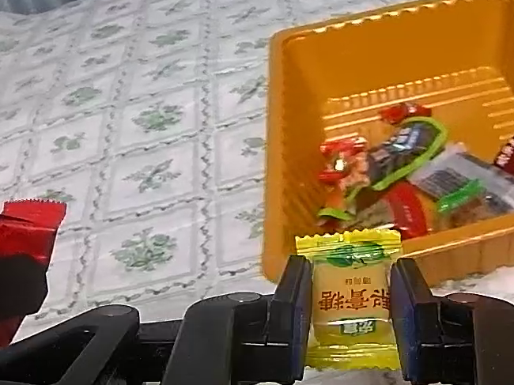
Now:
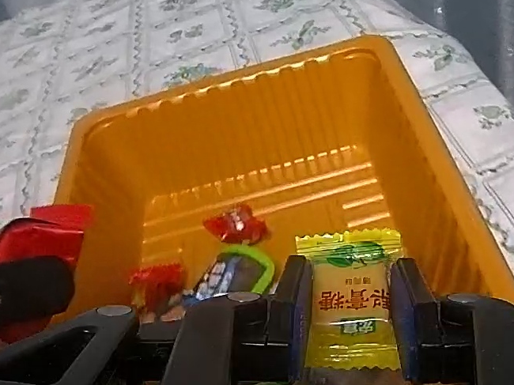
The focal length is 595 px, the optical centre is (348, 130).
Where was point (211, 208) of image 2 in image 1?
[379, 106]
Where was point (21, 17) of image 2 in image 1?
out of view
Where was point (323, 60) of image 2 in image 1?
out of view
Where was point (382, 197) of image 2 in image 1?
out of view
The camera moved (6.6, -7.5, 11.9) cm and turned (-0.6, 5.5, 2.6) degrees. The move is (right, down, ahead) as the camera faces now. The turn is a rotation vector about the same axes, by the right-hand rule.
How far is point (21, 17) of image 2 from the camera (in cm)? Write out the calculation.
In image 1: out of view, so can't triangulate
Estimated depth ≈ 73.0 cm
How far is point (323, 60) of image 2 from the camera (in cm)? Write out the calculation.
In image 1: out of view, so can't triangulate
Estimated depth ≈ 37.1 cm
